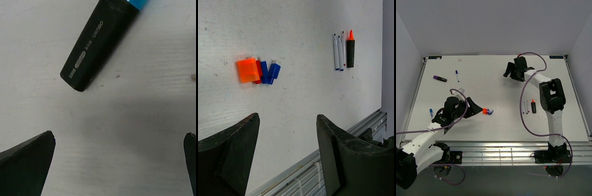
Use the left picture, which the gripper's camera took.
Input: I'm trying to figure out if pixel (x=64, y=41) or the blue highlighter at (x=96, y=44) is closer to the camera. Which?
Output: the blue highlighter at (x=96, y=44)
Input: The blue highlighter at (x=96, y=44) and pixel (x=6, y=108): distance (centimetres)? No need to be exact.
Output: 12 centimeters
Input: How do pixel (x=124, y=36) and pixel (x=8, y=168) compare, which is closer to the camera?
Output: pixel (x=8, y=168)
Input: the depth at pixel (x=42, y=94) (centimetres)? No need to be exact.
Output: 21 centimeters
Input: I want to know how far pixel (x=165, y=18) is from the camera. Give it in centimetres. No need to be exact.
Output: 15 centimeters
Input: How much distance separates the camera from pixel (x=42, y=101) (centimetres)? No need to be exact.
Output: 21 centimeters
